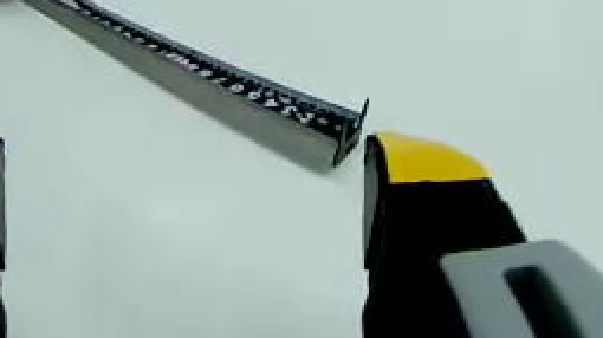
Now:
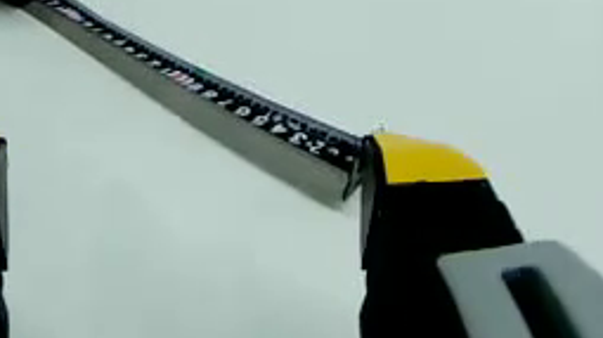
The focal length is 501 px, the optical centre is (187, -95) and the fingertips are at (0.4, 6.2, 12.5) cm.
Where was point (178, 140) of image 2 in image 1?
[175, 117]
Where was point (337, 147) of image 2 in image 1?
[326, 117]
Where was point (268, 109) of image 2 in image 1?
[260, 86]
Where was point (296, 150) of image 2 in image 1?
[288, 121]
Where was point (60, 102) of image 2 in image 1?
[59, 93]
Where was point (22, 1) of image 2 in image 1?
out of view
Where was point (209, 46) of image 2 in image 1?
[208, 30]
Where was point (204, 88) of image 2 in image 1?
[199, 68]
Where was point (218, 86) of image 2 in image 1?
[212, 65]
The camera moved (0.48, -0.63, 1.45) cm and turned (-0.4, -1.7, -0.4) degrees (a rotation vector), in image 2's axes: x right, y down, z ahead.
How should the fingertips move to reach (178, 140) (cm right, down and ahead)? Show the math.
Match in image 1: (175, 117)
Lens distortion: too large to triangulate
Depth ≈ 21.2 cm
Right of the camera ≈ -0.4 cm
Down from the camera ≈ 10.8 cm
Offset = (right, down, depth) − fingertips = (-0.4, 10.8, 21.2) − (0.4, 6.2, 12.5) = (-0.8, 4.6, 8.7) cm
Between the fingers? no
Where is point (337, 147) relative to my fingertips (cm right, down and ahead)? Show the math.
Match in image 1: (326, 117)
Lens distortion: too large to triangulate
Depth ≈ 17.9 cm
Right of the camera ≈ 6.0 cm
Down from the camera ≈ 9.7 cm
Offset = (right, down, depth) − fingertips = (6.0, 9.7, 17.9) − (0.4, 6.2, 12.5) = (5.6, 3.5, 5.4) cm
Between the fingers? no
